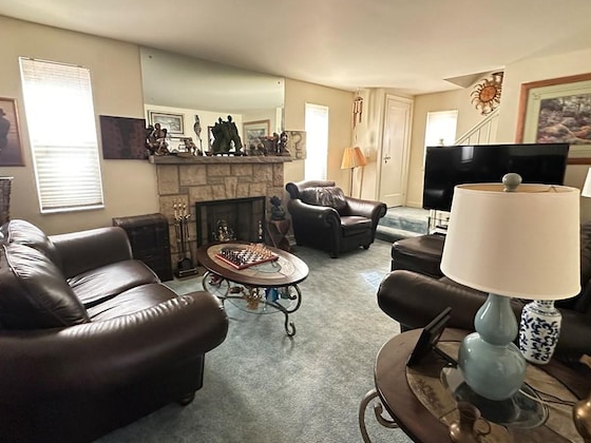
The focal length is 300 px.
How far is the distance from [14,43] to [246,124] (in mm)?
2281

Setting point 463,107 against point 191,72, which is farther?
point 463,107

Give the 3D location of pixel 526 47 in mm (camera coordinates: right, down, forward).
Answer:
(2388, -1806, 3125)

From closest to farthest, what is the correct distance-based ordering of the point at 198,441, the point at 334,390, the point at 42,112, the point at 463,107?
the point at 198,441
the point at 334,390
the point at 42,112
the point at 463,107

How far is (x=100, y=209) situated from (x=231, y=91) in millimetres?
2053

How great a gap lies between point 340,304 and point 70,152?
291cm

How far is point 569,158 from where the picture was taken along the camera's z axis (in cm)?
327

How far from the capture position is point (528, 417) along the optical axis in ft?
2.76

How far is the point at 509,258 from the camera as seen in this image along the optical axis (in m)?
0.72

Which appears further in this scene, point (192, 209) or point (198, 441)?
point (192, 209)

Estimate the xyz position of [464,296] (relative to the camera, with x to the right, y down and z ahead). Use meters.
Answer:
(0.76, 0.34, 1.37)

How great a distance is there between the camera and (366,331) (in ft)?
7.64

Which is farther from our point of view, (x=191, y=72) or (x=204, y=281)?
(x=191, y=72)

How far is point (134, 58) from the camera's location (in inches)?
117

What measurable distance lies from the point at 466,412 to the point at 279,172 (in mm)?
3854

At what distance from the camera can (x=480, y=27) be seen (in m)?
2.64

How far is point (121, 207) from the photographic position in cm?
312

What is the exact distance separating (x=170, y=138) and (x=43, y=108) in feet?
3.64

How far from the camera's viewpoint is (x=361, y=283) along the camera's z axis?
3194mm

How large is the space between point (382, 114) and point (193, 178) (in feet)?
11.4

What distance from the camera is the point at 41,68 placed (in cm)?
254

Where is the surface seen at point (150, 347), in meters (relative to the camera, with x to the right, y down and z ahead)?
(-0.55, 0.47, 1.12)

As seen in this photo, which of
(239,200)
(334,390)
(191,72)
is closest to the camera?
(334,390)
